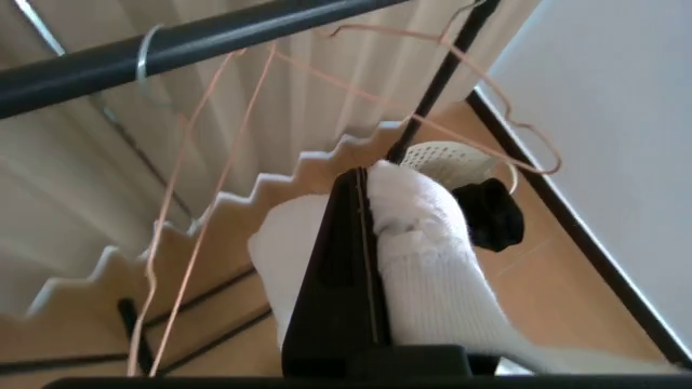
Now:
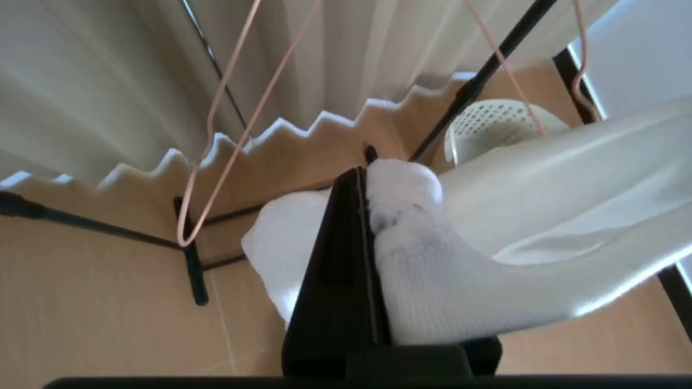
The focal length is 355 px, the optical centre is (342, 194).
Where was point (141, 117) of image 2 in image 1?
[68, 223]
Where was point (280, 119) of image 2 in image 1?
[220, 193]
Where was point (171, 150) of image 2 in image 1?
[107, 248]
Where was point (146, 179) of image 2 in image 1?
[83, 288]
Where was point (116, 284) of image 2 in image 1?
out of view
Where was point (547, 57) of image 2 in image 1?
[459, 100]
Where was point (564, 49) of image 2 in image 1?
[472, 91]
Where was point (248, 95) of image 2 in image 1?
[183, 180]
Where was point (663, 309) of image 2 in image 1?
[609, 302]
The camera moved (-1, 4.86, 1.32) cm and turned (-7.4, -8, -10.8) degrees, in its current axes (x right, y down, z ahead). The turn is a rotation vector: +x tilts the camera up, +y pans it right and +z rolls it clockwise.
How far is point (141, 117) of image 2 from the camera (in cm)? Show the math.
Match in image 1: (68, 223)
Lens distortion: small
With the camera's turn undone = (68, 223) rotated by (7.4, 8, 10.8) degrees = (142, 134)
Parallax in y = 134 - 117 = 17 px
Pixels from centre = 134 - 194 = -60 px
Depth = (focal length * move down - pixels from centre * move ahead) / parallax = (355 * 4.86 - (-60) * 1.32) / 17 = (1725.3 - (-79.2)) / 17 = 1804.5 / 17 = 106.1 cm
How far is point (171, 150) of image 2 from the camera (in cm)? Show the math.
Match in image 1: (107, 248)
Lens distortion: small
With the camera's turn undone = (107, 248) rotated by (7.4, 8, 10.8) degrees = (172, 163)
Parallax in y = 163 - 150 = 13 px
Pixels from centre = 163 - 194 = -31 px
Depth = (focal length * move down - pixels from centre * move ahead) / parallax = (355 * 4.86 - (-31) * 1.32) / 13 = (1725.3 - (-40.92)) / 13 = 1766.22 / 13 = 135.9 cm
